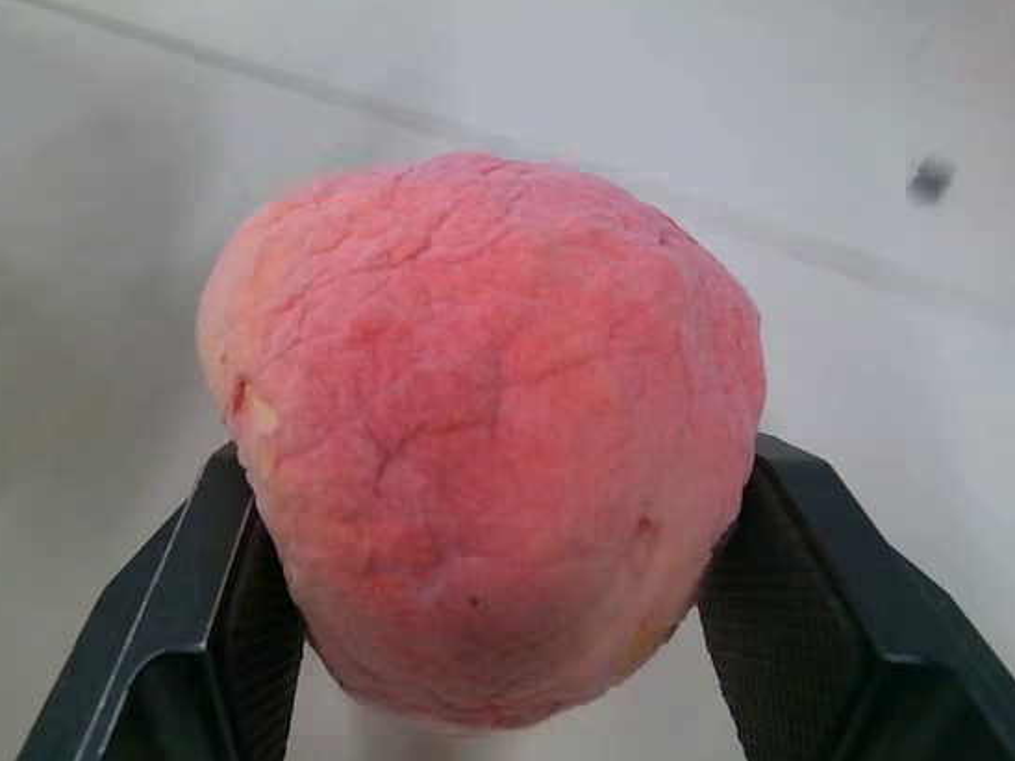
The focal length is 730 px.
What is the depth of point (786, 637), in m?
0.068
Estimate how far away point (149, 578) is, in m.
0.063
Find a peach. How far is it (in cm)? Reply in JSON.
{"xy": [488, 376], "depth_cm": 5.9}
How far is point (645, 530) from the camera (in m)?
0.062
